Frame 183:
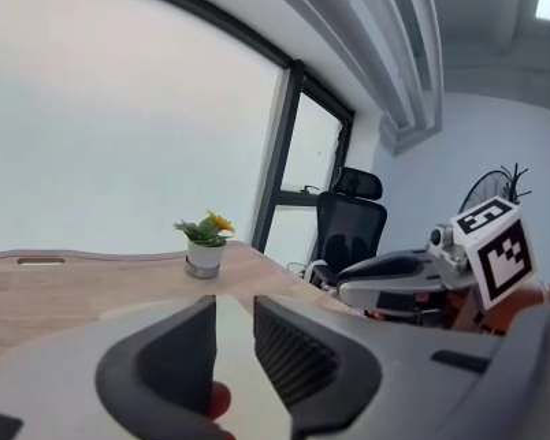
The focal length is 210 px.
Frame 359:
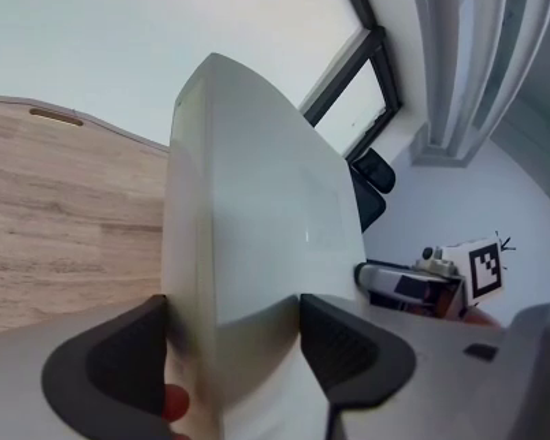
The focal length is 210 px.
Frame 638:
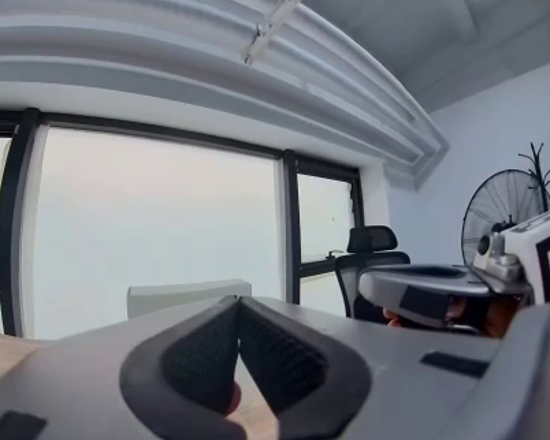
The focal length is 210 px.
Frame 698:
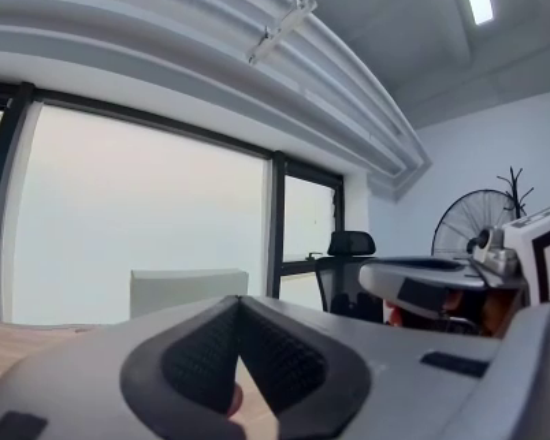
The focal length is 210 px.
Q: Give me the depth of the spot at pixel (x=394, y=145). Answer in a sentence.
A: The depth of the spot at pixel (x=394, y=145) is 74.8 inches.
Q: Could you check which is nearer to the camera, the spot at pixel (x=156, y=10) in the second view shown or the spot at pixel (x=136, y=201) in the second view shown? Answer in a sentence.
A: For the spot at pixel (x=156, y=10) in the second view shown versus the spot at pixel (x=136, y=201) in the second view shown, closer to the camera is the spot at pixel (x=136, y=201) in the second view shown.
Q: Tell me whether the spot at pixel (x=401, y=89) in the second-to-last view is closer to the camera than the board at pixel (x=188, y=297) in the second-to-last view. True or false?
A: false
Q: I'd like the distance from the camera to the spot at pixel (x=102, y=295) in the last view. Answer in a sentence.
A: The distance between the lens and the spot at pixel (x=102, y=295) in the last view is 33.0 inches.
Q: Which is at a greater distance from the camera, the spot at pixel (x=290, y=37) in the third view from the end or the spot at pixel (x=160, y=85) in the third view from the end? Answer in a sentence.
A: Seen from the camera, of the spot at pixel (x=290, y=37) in the third view from the end and the spot at pixel (x=160, y=85) in the third view from the end the further one is the spot at pixel (x=290, y=37) in the third view from the end.
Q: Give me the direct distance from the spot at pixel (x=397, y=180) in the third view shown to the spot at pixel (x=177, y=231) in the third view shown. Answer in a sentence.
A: Going straight from the spot at pixel (x=397, y=180) in the third view shown to the spot at pixel (x=177, y=231) in the third view shown covers 86.2 inches.
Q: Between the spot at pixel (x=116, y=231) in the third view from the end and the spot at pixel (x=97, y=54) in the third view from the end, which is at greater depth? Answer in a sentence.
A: From the camera's viewpoint, the farther of the spot at pixel (x=116, y=231) in the third view from the end and the spot at pixel (x=97, y=54) in the third view from the end is the spot at pixel (x=97, y=54) in the third view from the end.
